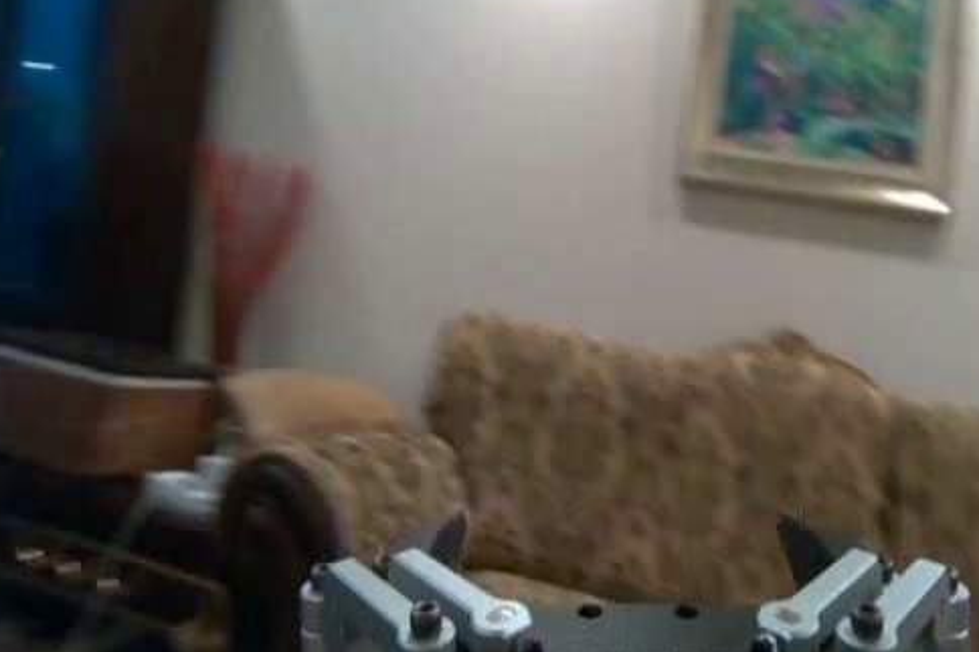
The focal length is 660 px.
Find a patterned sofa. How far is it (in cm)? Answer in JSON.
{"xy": [745, 446], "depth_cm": 171.3}
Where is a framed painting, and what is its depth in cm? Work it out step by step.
Location: (830, 63)
Endpoints: (699, 43), (962, 75)
Apparent size = √((962 − 699)² + (75 − 43)²) = 265 px
Physical size ≈ 77.7 cm
Depth = focal length × physical size / apparent size = 660 × 77.7 / 265 = 193.5 cm
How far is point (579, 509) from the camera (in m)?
1.738
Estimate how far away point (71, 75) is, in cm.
218.0
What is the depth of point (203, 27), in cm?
243.8
